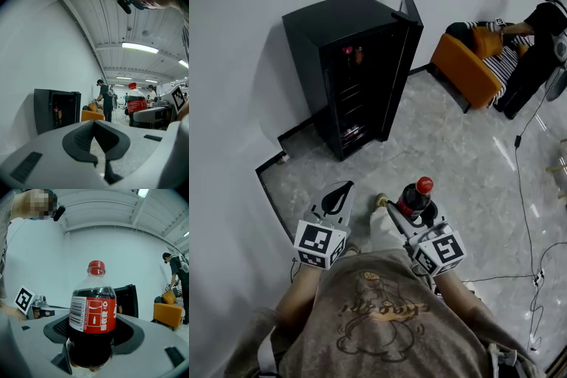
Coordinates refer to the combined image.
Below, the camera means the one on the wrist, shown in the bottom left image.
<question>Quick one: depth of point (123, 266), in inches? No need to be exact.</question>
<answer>Approximately 41 inches</answer>
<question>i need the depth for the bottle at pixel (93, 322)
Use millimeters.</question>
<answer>Approximately 60 millimeters</answer>
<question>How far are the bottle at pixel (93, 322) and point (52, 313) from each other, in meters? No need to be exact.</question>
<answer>Approximately 0.14 meters</answer>
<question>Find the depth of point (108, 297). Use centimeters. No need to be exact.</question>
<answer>Approximately 8 centimeters</answer>
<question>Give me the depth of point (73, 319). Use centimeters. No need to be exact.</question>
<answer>Approximately 7 centimeters</answer>
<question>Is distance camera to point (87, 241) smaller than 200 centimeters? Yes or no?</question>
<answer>Yes</answer>
